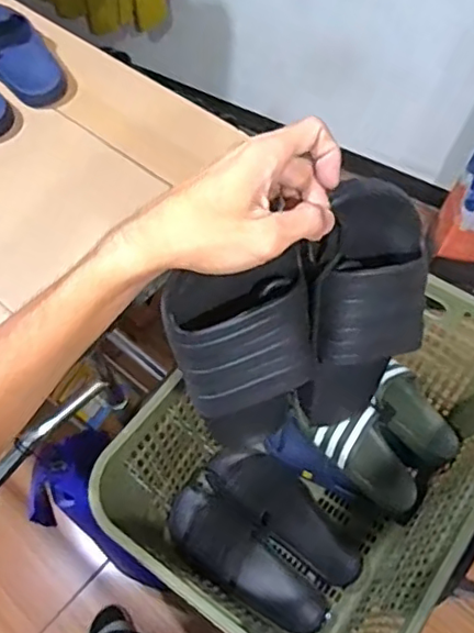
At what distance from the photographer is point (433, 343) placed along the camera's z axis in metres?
0.992

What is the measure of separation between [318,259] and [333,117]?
162.0 centimetres

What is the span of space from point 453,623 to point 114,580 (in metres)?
0.774

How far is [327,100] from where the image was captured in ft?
6.489

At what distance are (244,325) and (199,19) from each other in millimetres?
1914

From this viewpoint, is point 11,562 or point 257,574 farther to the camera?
point 11,562

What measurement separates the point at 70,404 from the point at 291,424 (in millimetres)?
418

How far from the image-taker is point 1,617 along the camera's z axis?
1536 millimetres

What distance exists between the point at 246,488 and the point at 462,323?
0.418m

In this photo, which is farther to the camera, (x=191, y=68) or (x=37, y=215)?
(x=191, y=68)

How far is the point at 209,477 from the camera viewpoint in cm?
104.4

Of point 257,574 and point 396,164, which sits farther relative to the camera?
point 396,164

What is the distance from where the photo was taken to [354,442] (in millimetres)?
971

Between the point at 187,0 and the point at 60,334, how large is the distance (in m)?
1.978

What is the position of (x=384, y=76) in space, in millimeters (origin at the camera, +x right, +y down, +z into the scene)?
(424, -689, 1850)

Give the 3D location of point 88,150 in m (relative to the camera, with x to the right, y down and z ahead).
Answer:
(-0.184, -0.206, 0.782)

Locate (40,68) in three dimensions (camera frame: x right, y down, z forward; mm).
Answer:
(-284, -356, 910)

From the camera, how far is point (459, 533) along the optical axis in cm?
75.5

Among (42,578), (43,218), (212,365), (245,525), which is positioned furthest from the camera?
(42,578)

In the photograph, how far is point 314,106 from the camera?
1997mm

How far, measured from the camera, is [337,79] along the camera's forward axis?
193.1 cm

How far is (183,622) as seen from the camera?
1393 millimetres

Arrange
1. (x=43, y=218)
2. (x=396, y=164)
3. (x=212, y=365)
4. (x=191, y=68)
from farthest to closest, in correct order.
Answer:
(x=191, y=68) → (x=396, y=164) → (x=43, y=218) → (x=212, y=365)
